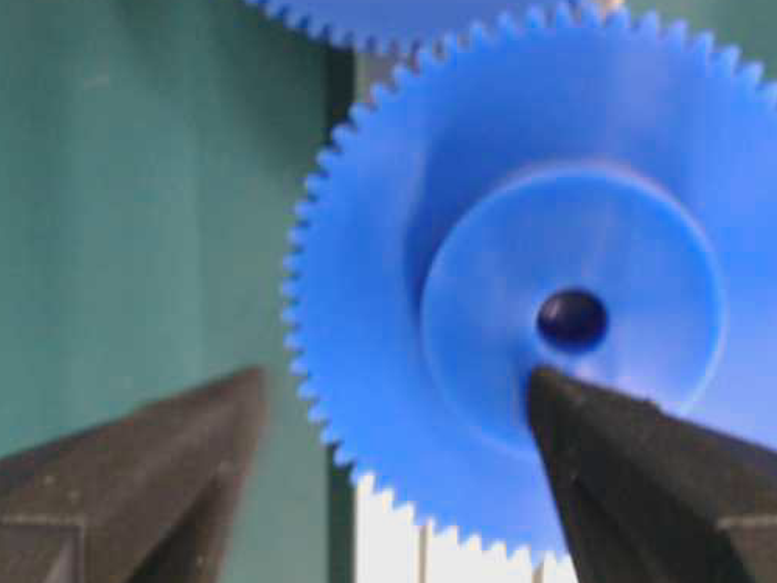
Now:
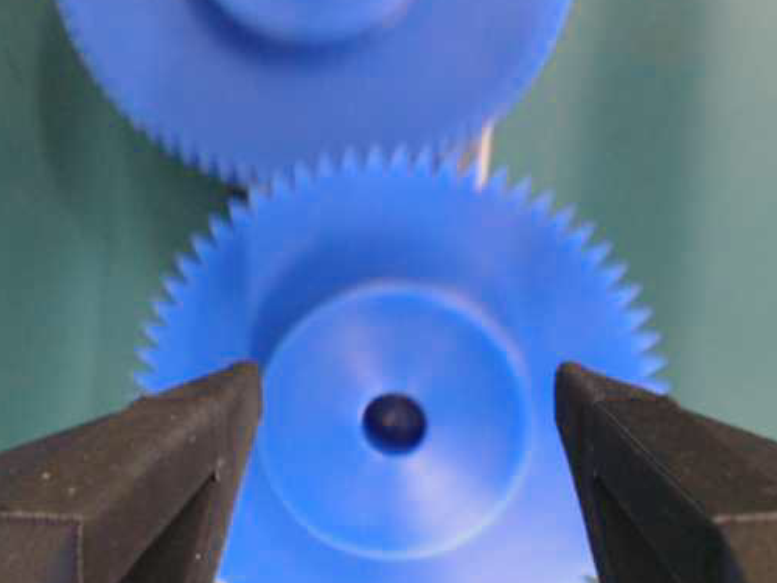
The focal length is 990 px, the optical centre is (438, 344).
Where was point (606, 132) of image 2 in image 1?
out of view
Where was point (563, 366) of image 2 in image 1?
moved
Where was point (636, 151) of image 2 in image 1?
out of view
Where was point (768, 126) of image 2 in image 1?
out of view
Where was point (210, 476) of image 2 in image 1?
on the gripper
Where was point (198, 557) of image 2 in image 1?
on the gripper
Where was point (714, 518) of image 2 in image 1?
on the gripper
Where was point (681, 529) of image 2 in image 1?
on the gripper
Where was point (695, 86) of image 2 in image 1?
out of view
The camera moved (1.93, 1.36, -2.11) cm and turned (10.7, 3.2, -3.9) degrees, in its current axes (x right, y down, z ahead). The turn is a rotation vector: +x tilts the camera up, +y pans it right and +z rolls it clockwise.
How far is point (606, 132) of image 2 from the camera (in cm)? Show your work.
Same point in image 1: out of view, so can't triangulate
Depth by eye ~ 26.5 cm
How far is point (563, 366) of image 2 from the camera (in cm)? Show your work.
Same point in image 1: it moved, so can't triangulate
Depth by eye ~ 16.1 cm
